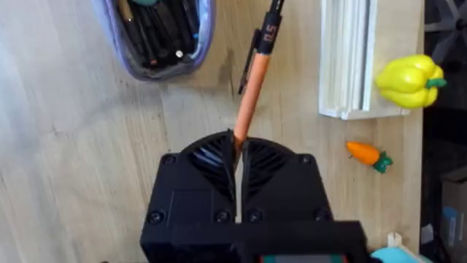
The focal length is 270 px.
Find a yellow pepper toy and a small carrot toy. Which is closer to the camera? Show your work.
Yellow pepper toy: pixel (409, 80), depth ≈ 29.1 cm
Small carrot toy: pixel (372, 157), depth ≈ 39.7 cm
Depths: 29.1 < 39.7
Closer: yellow pepper toy
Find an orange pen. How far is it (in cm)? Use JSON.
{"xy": [265, 36], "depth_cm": 16.2}
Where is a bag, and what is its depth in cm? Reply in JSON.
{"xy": [206, 19], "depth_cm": 25.4}
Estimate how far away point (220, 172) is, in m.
0.149
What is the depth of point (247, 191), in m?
0.136
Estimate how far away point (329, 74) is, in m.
0.373
